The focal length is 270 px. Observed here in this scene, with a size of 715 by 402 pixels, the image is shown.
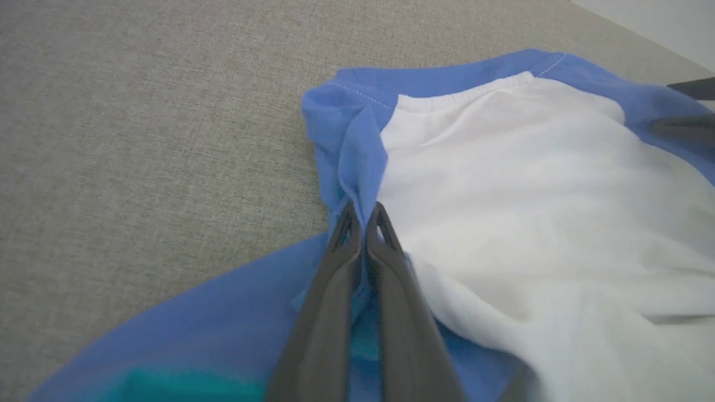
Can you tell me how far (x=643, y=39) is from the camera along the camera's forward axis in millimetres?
265

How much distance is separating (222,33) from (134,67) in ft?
0.153

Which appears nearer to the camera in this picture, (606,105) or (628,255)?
(628,255)

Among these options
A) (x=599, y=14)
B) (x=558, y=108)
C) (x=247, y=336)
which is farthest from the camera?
(x=599, y=14)

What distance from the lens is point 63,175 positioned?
106 mm

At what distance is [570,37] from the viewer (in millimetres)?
218

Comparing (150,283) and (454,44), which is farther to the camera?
(454,44)

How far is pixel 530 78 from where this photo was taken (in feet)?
0.576

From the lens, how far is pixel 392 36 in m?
0.169

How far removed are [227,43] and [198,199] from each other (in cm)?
8.8

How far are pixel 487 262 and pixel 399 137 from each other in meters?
0.073

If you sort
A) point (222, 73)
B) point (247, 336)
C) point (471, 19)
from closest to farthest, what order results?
1. point (247, 336)
2. point (222, 73)
3. point (471, 19)

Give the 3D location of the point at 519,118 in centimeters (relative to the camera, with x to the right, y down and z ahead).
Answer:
(9.2, -4.2, 15.6)

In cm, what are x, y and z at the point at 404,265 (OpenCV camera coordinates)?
(1.3, 2.0, 7.5)

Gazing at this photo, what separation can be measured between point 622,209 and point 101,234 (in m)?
0.259

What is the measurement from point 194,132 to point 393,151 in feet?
0.301

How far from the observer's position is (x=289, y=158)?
124 mm

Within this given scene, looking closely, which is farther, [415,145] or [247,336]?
[415,145]

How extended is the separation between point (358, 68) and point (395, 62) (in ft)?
0.083

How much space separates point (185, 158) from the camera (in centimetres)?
11.6

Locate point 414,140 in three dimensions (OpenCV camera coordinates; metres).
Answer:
(0.029, -0.026, 0.142)

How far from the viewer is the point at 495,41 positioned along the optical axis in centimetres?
18.9

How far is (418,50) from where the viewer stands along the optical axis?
0.168m
